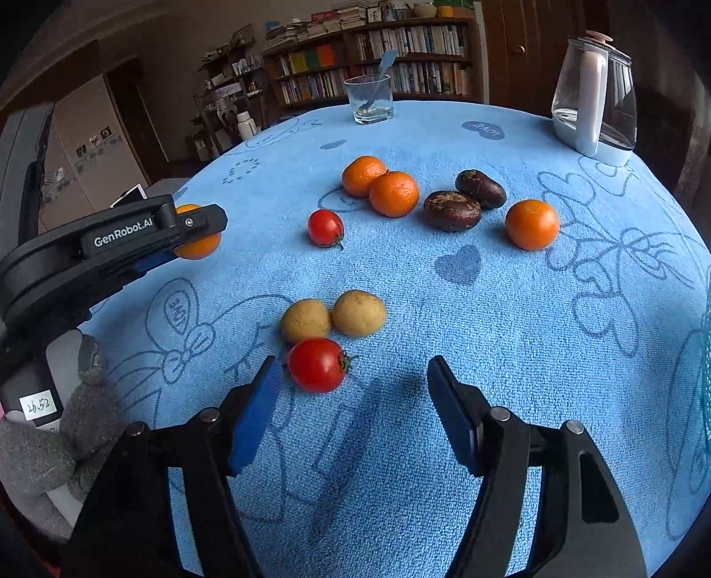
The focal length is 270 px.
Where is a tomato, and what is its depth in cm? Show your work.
Pixel: (317, 364)
Edge pixels: (291, 349), (343, 379)
Apparent span = sqrt((343 - 291)^2 + (379 - 349)^2) = 60 px
True span: about 2.8 cm
Distance = focal length * true span / apparent span = 270 * 2.8 / 60 = 12.6 cm
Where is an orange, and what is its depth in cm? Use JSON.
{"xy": [532, 221], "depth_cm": 14.7}
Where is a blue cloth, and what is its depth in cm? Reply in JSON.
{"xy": [546, 328], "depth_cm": 12.6}
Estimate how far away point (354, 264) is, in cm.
18.4
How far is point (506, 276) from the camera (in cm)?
15.4
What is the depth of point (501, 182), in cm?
21.6
